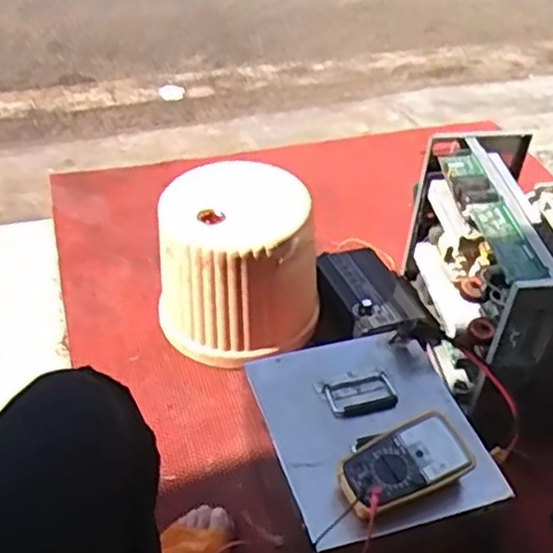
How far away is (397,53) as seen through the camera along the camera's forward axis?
227.3 centimetres

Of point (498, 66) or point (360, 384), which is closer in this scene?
point (360, 384)

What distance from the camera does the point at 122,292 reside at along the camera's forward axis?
1.402 metres

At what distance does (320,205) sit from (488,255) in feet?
2.146

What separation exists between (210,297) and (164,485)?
302 mm

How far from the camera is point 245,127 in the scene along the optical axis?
1.926 m

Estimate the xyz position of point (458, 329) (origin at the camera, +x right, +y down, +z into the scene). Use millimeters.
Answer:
(290, 85, 1161)

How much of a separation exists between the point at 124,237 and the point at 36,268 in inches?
7.29

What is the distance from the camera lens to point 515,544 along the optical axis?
97.5 cm

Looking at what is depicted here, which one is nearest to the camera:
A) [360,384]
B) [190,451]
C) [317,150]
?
[360,384]

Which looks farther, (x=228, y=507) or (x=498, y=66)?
(x=498, y=66)

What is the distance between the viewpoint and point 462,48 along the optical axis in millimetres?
2303

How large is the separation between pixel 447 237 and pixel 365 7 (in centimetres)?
153.9

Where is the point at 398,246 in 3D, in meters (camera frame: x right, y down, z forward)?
(0.268, -0.064, 1.616)

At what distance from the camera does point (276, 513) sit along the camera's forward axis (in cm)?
100.0

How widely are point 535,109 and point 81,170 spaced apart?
1209mm

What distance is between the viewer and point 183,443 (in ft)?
3.717

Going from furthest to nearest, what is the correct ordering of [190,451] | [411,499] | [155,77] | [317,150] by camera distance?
[155,77] > [317,150] > [190,451] > [411,499]

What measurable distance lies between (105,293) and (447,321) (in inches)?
25.22

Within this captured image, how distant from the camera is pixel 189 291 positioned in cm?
118.1

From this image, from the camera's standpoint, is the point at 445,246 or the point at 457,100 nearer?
the point at 445,246

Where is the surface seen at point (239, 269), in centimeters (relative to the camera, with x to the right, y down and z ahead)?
(-5.6, -1.0, 111.8)

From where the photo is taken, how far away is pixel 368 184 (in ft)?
5.681
